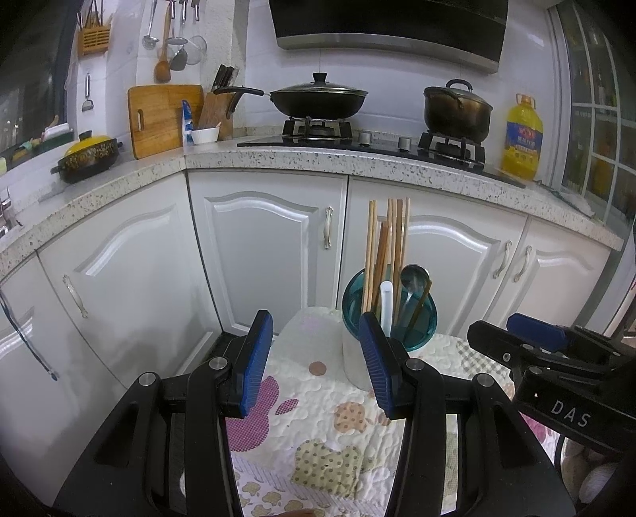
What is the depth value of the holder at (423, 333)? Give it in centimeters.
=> 26.3 cm
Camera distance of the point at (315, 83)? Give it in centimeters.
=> 62.1 cm
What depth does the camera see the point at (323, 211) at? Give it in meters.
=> 0.548 m
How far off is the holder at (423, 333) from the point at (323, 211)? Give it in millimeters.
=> 363 mm
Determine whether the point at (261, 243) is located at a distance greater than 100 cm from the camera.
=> No
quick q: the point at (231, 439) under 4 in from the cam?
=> No
